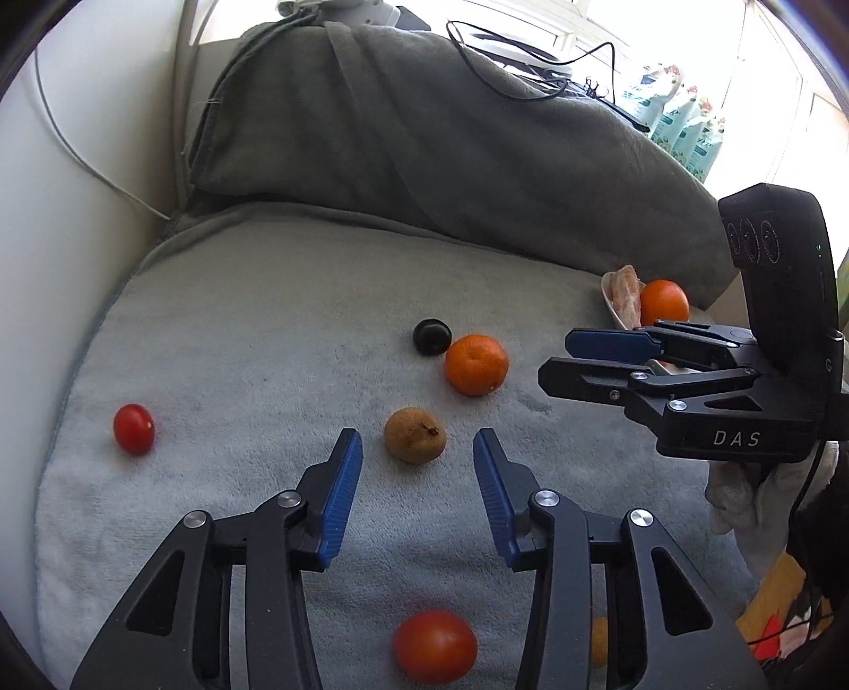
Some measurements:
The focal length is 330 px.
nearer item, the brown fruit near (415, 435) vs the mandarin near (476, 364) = The brown fruit
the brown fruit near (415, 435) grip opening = 2.9 centimeters
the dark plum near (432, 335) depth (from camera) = 20.1 centimeters
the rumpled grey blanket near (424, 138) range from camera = 23.5 centimeters
